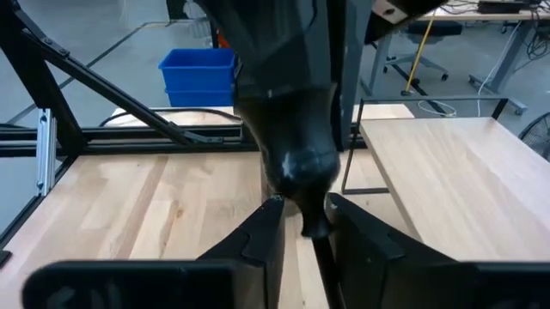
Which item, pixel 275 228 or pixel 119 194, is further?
pixel 119 194

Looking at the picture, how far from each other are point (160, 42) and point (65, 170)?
3625 millimetres

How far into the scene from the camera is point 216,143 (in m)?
0.561

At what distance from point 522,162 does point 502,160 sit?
22 millimetres

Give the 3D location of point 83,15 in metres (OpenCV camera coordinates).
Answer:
(-3.037, -2.207, 4.289)

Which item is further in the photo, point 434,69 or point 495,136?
point 434,69

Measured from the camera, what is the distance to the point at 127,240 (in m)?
0.407

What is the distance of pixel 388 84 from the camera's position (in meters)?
2.733

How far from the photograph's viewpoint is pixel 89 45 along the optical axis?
3.361 metres

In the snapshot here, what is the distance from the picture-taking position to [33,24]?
42.8 centimetres

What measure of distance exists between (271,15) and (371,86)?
2789mm

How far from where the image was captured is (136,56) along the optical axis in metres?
3.221

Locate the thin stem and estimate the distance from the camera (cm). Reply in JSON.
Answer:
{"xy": [314, 225], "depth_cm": 8.7}

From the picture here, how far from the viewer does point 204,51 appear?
7.392 ft

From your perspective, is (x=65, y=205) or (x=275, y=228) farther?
(x=65, y=205)

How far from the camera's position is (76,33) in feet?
12.088

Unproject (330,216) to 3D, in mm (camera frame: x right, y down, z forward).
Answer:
(17, 20, 89)

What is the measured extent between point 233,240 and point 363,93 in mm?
2790
